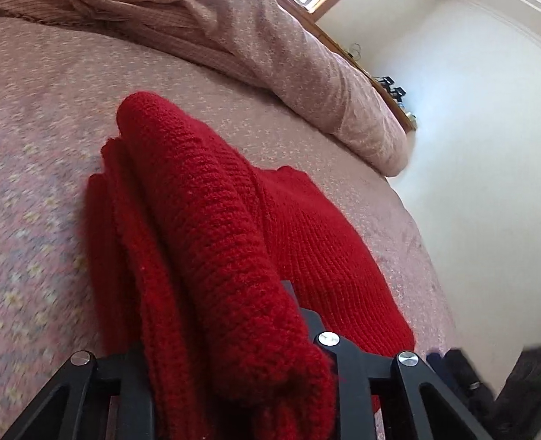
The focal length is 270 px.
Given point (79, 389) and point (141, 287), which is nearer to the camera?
point (79, 389)

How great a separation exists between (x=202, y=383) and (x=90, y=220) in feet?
0.378

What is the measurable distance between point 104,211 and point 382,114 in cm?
75.2

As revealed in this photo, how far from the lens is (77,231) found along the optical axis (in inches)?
4.69

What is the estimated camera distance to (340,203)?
1.393 feet

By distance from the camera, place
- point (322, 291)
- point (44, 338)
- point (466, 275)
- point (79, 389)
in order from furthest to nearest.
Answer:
point (466, 275) > point (322, 291) > point (44, 338) > point (79, 389)

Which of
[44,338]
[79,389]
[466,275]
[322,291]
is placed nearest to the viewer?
[79,389]

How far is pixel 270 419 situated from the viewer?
0.184 feet

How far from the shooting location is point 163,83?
26.3 cm

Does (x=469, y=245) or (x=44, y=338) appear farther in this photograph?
(x=469, y=245)

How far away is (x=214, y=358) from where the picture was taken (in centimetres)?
6.9

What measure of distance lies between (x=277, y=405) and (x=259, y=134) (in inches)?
13.58

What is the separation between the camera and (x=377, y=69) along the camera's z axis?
2.176 m

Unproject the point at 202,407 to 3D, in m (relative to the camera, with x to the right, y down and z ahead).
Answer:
(-0.019, 0.057, 0.061)

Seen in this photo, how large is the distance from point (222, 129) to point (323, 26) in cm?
253.0

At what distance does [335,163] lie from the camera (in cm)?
52.1

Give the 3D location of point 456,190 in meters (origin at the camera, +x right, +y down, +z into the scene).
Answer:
(1.368, -0.207, 1.528)

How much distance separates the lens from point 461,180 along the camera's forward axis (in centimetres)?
150.6

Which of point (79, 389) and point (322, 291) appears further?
point (322, 291)

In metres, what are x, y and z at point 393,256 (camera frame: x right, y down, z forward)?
(0.246, 0.072, 0.474)

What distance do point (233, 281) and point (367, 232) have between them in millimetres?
414

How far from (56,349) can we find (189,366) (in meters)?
0.077

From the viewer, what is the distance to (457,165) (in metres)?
1.540
